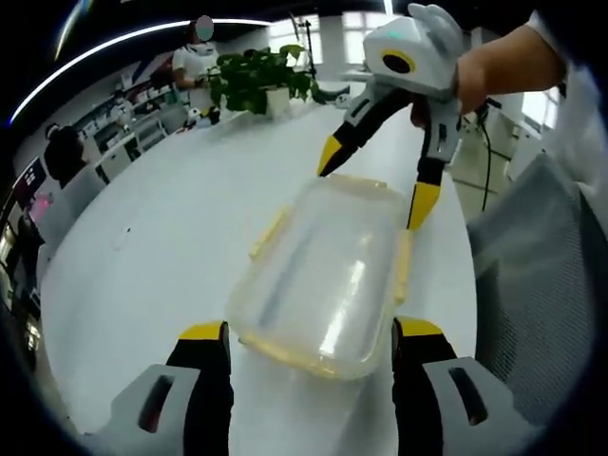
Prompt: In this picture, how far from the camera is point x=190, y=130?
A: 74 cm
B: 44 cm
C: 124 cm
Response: A

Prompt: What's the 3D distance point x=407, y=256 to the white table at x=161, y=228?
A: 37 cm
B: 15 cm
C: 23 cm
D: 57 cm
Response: A

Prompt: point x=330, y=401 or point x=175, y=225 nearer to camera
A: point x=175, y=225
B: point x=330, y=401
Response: B

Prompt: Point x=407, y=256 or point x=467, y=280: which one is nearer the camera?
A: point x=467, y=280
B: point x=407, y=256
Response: B

